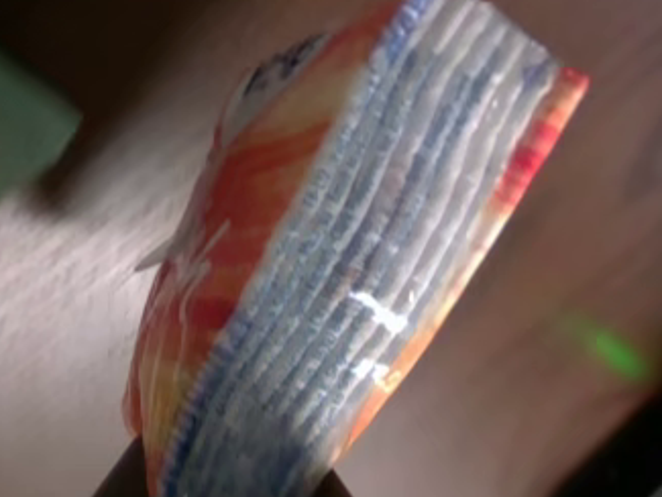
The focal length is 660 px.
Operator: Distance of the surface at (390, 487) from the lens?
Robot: 0.265 meters
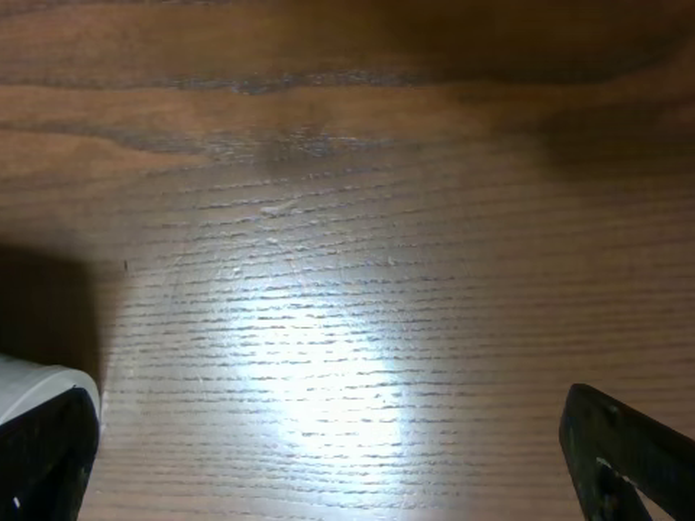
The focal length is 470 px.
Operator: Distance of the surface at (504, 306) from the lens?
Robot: 0.163 meters
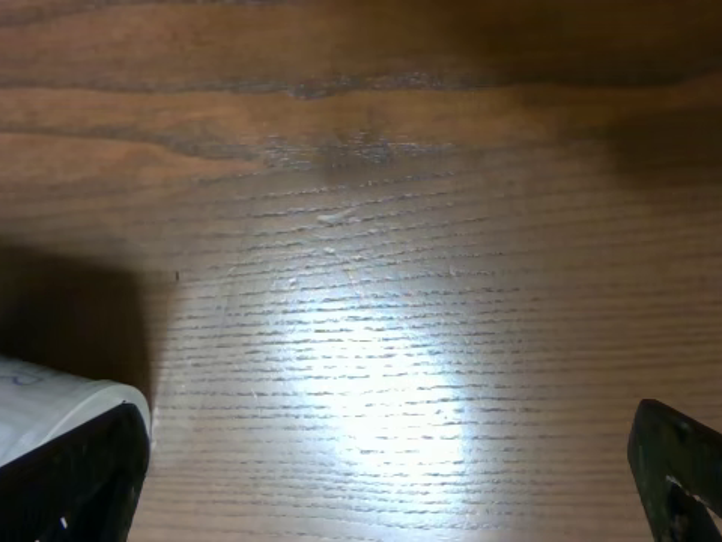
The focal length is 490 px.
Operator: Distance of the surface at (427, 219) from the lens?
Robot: 0.154 meters
